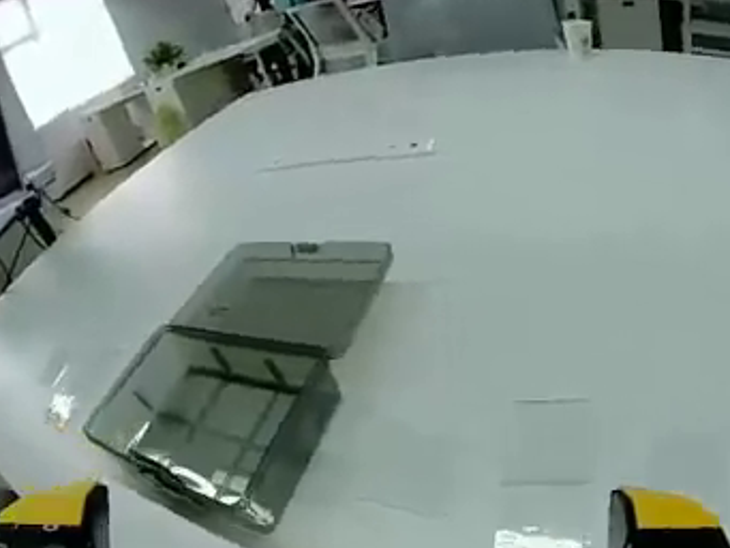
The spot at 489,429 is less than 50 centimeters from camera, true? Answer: yes
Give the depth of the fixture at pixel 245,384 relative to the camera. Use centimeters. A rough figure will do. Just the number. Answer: 34
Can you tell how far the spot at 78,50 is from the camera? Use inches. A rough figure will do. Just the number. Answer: 151
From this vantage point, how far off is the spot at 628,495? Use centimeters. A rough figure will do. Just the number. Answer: 9
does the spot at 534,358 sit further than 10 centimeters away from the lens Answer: yes
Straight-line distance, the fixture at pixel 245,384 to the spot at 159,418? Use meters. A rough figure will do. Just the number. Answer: 0.08
